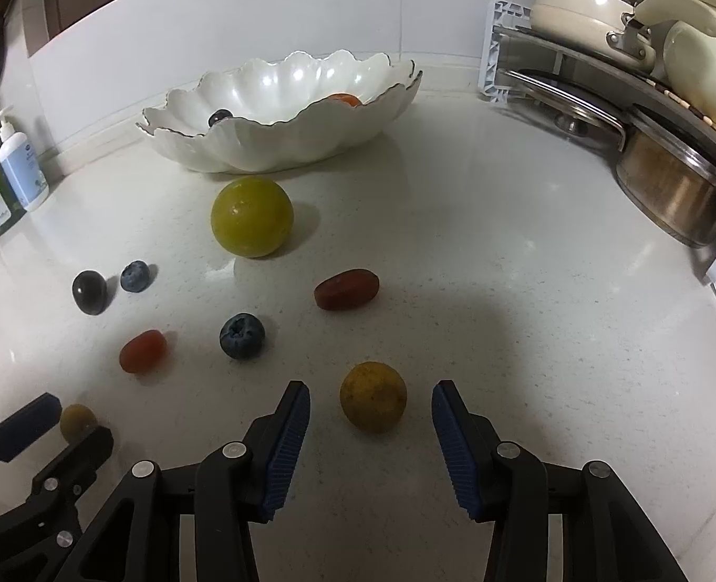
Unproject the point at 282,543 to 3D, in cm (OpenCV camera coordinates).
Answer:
(-3.1, 9.7, 9.5)

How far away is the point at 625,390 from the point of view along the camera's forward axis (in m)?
0.12

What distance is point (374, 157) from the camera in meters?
0.27

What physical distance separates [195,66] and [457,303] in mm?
469

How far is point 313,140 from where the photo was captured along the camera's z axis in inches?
8.31

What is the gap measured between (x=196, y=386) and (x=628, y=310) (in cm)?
25.8

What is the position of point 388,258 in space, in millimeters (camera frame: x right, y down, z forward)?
(18, -19, 189)

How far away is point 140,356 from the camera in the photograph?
0.14 meters

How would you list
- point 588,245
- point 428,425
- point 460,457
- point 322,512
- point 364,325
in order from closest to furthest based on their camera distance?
point 460,457
point 322,512
point 428,425
point 364,325
point 588,245

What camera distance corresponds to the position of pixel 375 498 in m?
0.11

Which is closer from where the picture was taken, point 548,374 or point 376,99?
point 548,374

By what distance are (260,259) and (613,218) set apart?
29.5 cm

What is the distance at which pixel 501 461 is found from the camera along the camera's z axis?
2.63 inches

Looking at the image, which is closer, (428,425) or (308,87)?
(428,425)

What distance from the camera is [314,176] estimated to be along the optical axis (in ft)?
0.83

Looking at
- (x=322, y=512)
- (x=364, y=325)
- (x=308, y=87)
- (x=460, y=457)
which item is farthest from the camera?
(x=308, y=87)

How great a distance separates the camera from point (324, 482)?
11.2 cm

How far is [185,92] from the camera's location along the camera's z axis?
0.987ft

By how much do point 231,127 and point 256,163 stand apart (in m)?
0.05

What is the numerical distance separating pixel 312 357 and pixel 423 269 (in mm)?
80

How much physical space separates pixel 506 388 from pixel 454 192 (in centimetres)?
15.8

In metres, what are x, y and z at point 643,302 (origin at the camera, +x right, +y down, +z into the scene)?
(0.199, 0.006, 0.161)

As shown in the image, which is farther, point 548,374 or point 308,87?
point 308,87
